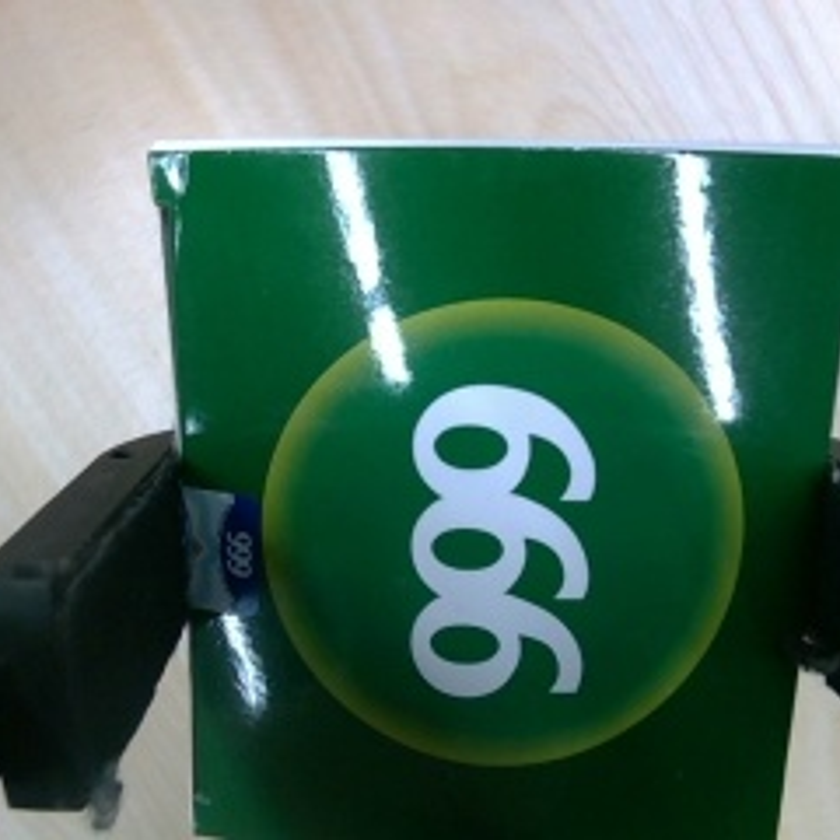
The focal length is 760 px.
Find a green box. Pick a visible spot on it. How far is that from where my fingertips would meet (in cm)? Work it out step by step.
Where the fingertips would meet: at (475, 463), depth ≈ 11.2 cm
Green box: at (505, 337), depth ≈ 8.1 cm
Forward = object depth - fingertip depth = 8.1 - 11.2 = -3.1 cm
Right of the fingertips ≈ 0.1 cm
Down from the fingertips ≈ -1.5 cm
Distance = √(forward² + right² + down²) = √((-3.1)² + 0.1² + (-1.5)²) = 3.4 cm
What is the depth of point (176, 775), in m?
0.207
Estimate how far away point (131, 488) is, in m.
0.080
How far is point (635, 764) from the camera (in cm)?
9.0
